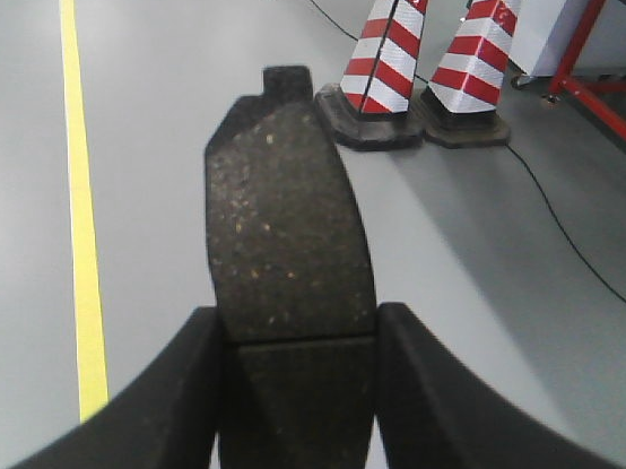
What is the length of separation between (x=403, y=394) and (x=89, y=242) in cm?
144.3

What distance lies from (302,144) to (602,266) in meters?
1.832

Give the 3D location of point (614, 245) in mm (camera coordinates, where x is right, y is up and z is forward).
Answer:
(958, -34, 1816)

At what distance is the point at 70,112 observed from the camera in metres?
1.792

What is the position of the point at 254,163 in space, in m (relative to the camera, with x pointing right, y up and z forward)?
(-0.014, 0.017, 0.131)

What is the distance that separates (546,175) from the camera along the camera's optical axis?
203.4 centimetres

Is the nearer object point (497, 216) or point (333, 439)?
point (333, 439)

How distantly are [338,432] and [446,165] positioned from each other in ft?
6.316

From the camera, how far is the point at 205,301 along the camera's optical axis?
1368mm

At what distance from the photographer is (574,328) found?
5.040ft

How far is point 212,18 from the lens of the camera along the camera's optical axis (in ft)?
8.089

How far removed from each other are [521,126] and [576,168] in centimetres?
29.0

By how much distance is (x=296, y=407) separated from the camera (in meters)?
0.125

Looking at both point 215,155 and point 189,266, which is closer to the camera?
point 215,155

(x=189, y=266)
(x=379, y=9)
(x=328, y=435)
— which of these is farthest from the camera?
(x=379, y=9)

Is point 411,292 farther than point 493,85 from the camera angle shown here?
No

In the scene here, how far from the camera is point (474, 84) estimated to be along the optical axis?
6.546ft

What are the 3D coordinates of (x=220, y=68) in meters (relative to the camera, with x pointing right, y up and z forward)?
(-0.364, 0.658, 2.166)

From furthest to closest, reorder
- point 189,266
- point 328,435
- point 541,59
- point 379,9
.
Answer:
point 541,59, point 379,9, point 189,266, point 328,435

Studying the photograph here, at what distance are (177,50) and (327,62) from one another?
2.048 feet

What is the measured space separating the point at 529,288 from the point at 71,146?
4.620ft

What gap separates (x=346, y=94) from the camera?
1.992m

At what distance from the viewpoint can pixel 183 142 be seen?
5.849 feet
